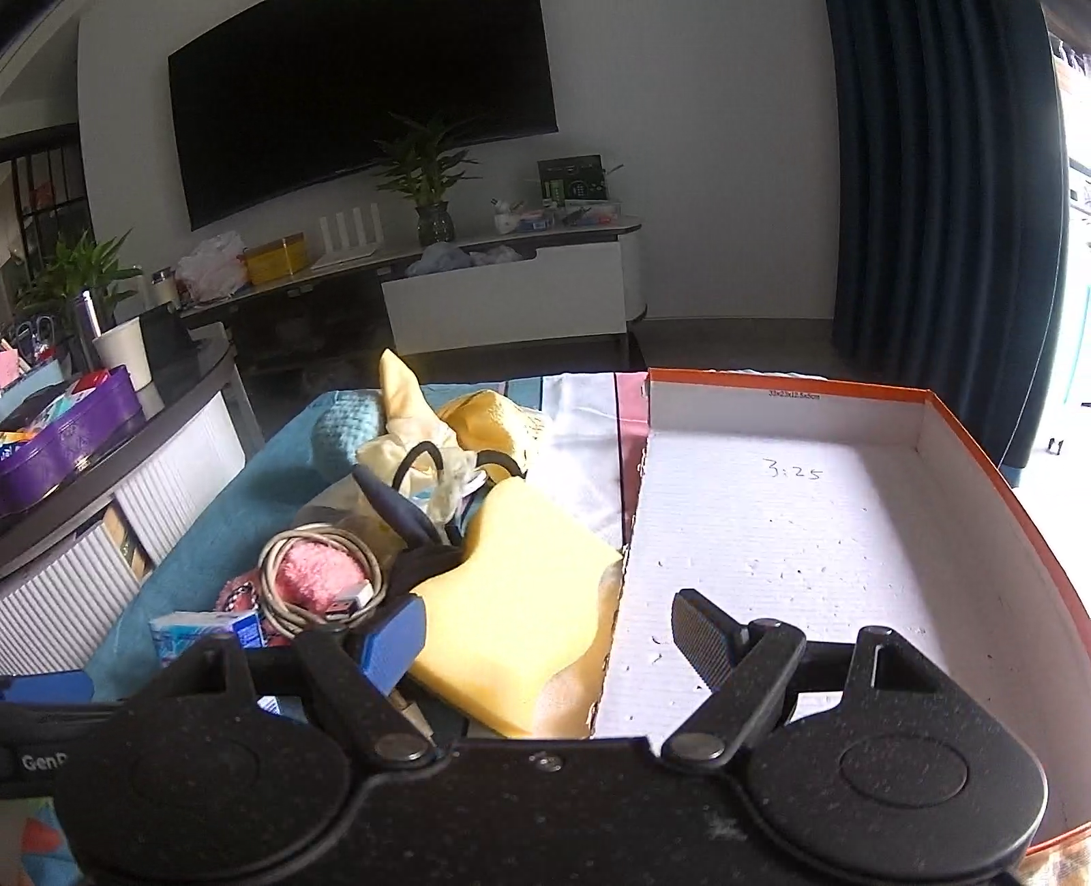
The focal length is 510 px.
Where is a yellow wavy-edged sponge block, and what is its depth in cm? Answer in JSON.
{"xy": [513, 617], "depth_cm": 21.2}
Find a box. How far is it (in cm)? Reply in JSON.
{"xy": [176, 632], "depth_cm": 17.4}
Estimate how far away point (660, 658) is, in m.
0.21
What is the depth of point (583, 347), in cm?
154.1
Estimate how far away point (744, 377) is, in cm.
32.9
